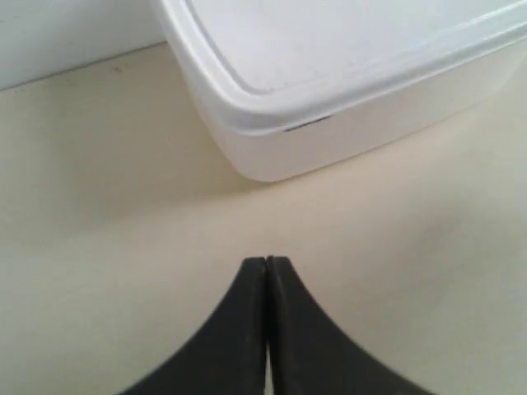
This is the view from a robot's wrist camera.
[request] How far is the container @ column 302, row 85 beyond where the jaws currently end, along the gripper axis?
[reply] 6.7 cm
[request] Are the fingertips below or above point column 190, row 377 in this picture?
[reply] Above
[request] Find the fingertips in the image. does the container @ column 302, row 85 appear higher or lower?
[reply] Higher
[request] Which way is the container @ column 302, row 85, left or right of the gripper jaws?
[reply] Right
